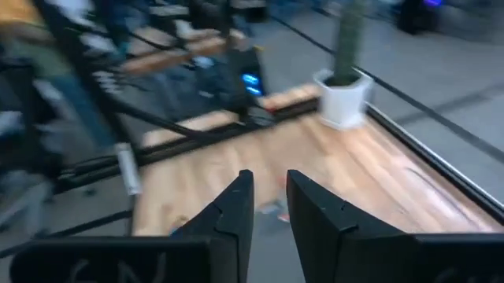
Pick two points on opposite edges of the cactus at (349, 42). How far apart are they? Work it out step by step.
Actual size: about 6.3 cm
Opposite edges: (335, 41), (360, 44)
Size in pixels = sqrt((360 - 335)^2 + (44 - 41)^2) = 25 px
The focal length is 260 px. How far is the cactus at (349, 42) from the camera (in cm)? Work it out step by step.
Depth = focal length * actual size / size in pixels = 260 * 6.3 / 25 = 65.5 cm
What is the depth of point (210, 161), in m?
0.770
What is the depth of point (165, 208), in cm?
66.2
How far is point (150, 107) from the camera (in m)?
1.948
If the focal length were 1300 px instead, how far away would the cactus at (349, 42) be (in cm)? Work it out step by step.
Depth = focal length * actual size / size in pixels = 1300 * 6.3 / 25 = 327.6 cm
